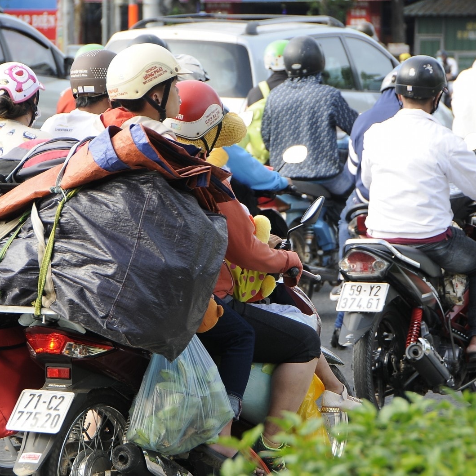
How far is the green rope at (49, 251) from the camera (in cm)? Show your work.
Opposite edges: (75, 188), (36, 316)
Physical size: about 41.0 cm
Apparent size = sqrt((75 - 36)^2 + (316 - 188)^2) = 134 px
Focal length: about 1830 px
Distance from the camera = focal length * physical size / apparent size = 1830 * 41.0 / 134 = 559.9 cm
